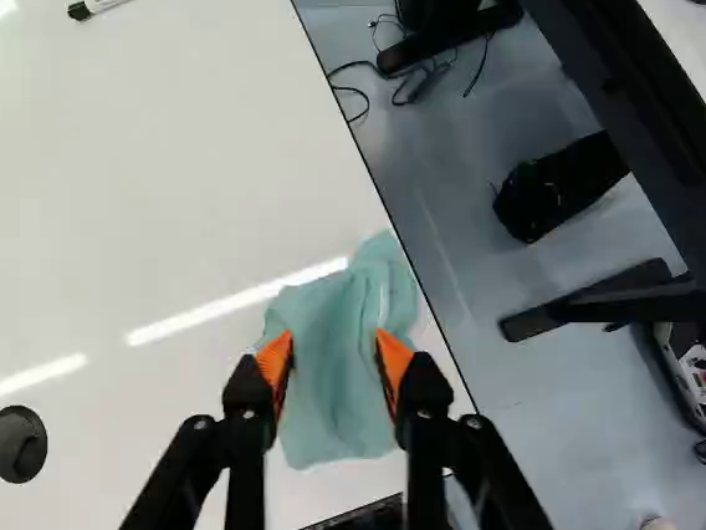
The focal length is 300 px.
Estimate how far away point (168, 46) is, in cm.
37.3
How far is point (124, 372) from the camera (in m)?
0.334
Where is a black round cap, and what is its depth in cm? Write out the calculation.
Location: (15, 444)
Opposite edges: (17, 406), (17, 483)
Size in the image = 483 − 406 = 77 px
Physical size ≈ 8.9 cm
Depth = focal length × physical size ÷ size in the image = 300 × 8.9 ÷ 77 = 34.7 cm
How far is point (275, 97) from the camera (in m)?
0.354
